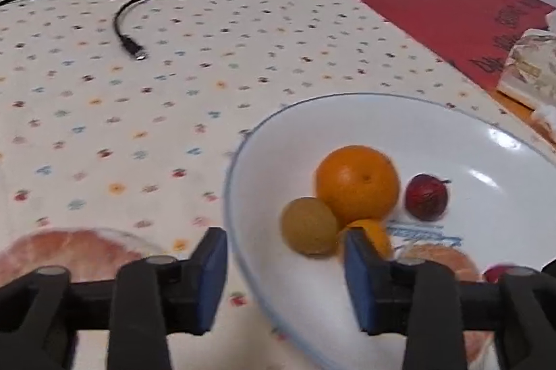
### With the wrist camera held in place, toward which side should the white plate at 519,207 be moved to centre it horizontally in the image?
left

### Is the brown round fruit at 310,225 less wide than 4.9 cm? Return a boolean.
true

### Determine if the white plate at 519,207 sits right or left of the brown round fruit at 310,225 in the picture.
right

